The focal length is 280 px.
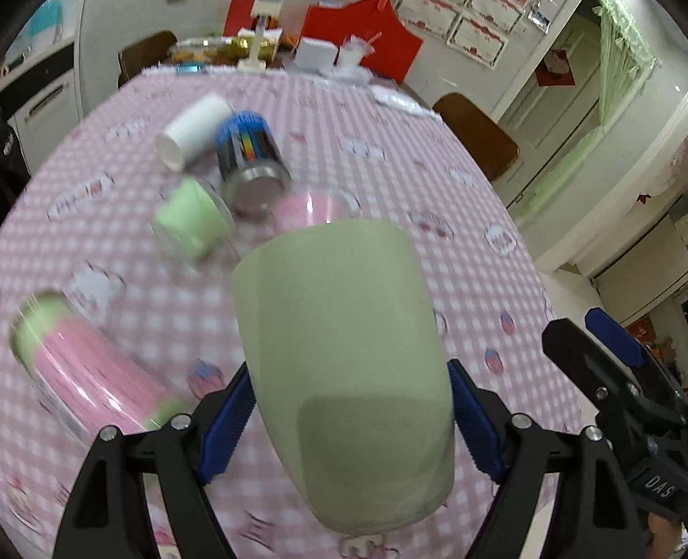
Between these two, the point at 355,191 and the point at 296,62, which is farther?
the point at 296,62

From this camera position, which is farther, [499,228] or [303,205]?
[499,228]

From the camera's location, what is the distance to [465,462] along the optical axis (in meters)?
0.192

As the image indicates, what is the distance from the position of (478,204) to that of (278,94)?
43.3 cm

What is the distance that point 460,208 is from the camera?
0.408 metres

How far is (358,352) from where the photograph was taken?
0.259ft

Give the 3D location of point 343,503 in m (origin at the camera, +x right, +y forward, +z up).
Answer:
(-0.001, 0.072, -0.075)

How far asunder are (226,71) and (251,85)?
0.391 feet

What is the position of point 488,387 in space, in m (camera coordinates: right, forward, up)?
(0.148, 0.243, -0.109)

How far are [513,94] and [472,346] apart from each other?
58.29 inches

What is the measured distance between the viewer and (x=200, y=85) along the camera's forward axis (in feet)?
1.349

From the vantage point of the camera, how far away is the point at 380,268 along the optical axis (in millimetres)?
88

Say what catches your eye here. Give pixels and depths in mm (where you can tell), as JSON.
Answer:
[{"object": "pink-and-green jar", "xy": [84, 364]}, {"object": "pale green cup", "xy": [347, 364], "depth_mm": 78}, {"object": "white tube", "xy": [195, 130], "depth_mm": 245}, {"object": "pink cup", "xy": [309, 209], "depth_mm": 216}, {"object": "blue-capped can", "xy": [252, 162], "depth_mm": 216}]

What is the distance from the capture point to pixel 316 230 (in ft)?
0.280

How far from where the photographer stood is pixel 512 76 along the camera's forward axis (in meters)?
0.926

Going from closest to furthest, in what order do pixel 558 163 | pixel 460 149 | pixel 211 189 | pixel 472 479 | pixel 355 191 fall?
pixel 472 479 < pixel 211 189 < pixel 355 191 < pixel 460 149 < pixel 558 163

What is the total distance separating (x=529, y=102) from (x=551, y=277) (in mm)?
1480

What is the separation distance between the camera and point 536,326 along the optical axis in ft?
1.062
